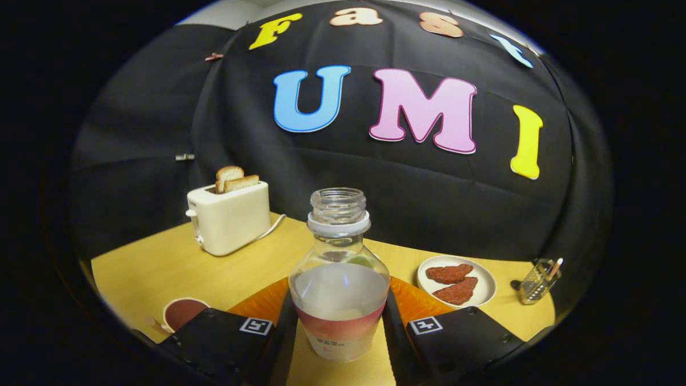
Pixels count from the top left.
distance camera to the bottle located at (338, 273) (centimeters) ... 9
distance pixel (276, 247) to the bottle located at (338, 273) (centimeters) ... 41
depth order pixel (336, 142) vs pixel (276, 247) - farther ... pixel (336, 142)
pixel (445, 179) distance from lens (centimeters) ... 52
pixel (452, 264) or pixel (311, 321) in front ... pixel (311, 321)
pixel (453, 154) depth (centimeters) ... 50
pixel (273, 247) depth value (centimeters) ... 44
